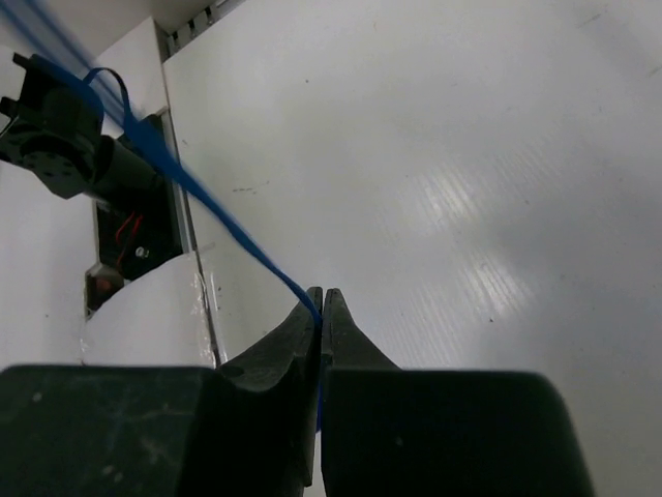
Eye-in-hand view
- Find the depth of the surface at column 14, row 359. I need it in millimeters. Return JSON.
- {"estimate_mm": 442}
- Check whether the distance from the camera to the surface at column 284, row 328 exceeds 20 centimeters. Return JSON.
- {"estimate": false}
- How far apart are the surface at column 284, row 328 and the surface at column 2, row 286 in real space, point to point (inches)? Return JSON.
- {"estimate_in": 22.5}
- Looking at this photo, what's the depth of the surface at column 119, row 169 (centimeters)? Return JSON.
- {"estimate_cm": 38.2}
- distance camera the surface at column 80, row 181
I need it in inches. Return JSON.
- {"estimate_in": 13.9}
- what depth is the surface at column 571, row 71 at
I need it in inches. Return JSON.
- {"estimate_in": 11.5}
